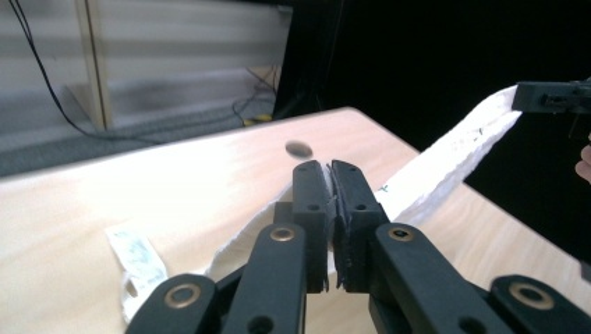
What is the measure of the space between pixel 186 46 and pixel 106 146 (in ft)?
1.962

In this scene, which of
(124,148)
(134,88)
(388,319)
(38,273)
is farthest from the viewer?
(134,88)

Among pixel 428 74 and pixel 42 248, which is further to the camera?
pixel 428 74

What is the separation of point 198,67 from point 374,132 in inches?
48.86

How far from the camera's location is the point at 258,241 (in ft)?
0.227

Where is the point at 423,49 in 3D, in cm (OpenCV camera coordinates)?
(47.2, -43.9, 111.8)

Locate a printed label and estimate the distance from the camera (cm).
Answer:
(135, 253), 30.8 cm

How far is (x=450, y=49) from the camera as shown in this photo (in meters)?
1.047

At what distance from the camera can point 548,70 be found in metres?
0.874

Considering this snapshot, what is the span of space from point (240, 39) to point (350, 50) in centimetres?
64.4

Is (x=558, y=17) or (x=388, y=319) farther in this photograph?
(x=558, y=17)

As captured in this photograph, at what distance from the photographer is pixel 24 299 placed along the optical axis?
0.254 m

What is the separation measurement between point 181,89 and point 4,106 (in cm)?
82.0

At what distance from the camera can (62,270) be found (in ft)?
0.913

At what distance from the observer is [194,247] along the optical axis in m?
0.332

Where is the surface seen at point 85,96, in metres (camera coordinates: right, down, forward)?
(-0.954, -0.321, 1.363)

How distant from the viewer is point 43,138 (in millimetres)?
1284

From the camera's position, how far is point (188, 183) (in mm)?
404

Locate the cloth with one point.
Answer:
(452, 160)
